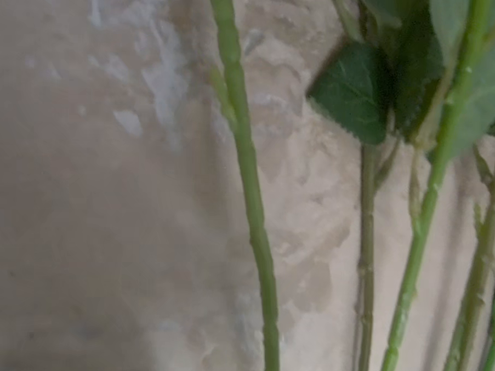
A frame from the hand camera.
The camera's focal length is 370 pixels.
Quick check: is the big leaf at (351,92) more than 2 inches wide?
No
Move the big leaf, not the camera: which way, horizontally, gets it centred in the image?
Left
